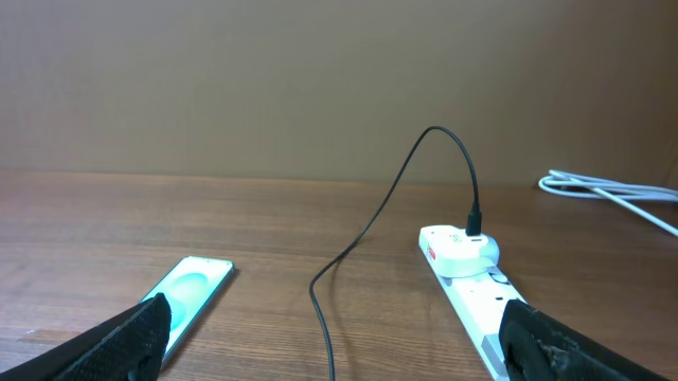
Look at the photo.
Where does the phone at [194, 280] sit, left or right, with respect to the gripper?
Left, that's it.

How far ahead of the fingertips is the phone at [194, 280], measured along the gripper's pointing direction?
Roughly 23.1cm ahead of the tips.

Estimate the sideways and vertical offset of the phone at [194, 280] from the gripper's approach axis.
Move 15.8cm left and 17.9cm down.

